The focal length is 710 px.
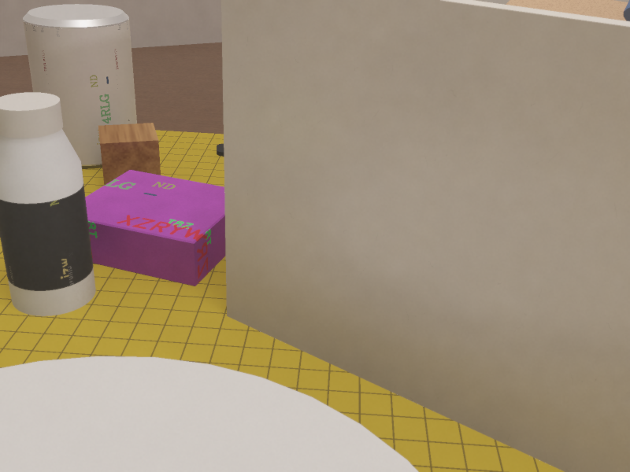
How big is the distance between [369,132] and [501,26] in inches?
2.60

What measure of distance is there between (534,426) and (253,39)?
0.636 feet

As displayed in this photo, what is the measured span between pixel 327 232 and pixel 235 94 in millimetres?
73

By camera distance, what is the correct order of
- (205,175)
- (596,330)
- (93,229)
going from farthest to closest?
(205,175)
(93,229)
(596,330)

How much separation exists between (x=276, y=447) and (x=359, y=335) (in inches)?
2.85

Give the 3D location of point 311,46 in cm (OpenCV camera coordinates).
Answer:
(-0.1, -7.5, 27.9)

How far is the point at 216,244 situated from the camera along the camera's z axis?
0.408m

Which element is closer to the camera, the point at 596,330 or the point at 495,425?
the point at 596,330

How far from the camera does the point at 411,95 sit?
10.27 inches

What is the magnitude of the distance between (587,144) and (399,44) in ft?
0.246

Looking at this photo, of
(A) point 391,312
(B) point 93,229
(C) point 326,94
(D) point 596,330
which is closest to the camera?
(D) point 596,330

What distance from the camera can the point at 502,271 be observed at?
0.265 m

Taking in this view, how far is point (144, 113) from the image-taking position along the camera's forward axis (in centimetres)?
269.5

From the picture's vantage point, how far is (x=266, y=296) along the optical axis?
0.345 meters

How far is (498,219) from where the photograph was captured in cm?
25.8

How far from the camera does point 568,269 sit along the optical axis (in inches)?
9.81

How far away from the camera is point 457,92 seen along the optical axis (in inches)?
9.83

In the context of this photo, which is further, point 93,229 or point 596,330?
point 93,229

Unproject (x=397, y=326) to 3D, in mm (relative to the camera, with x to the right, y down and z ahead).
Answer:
(35, 39, 304)

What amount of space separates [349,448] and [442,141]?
118mm

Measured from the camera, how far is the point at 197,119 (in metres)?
2.654

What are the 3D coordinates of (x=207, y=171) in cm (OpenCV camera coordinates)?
(-8.3, -5.0, 54.4)
